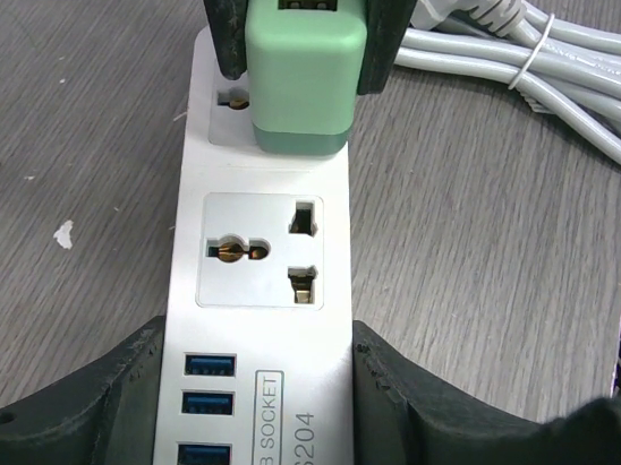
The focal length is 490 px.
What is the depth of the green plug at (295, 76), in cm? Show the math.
True span ≈ 2.4 cm
Endpoints: (248, 76), (358, 76)
Span in the image = 358 - 248 = 110 px
Distance from the camera = focal length * true span / span in the image = 490 * 2.4 / 110 = 10.7 cm
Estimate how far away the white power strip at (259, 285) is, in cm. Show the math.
True span ≈ 4.7 cm
Endpoints: (170, 285), (350, 285)
Span in the image = 350 - 170 = 180 px
Distance from the camera = focal length * true span / span in the image = 490 * 4.7 / 180 = 12.8 cm
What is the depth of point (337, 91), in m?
0.11
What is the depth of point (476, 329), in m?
0.17
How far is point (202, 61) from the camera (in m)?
0.14
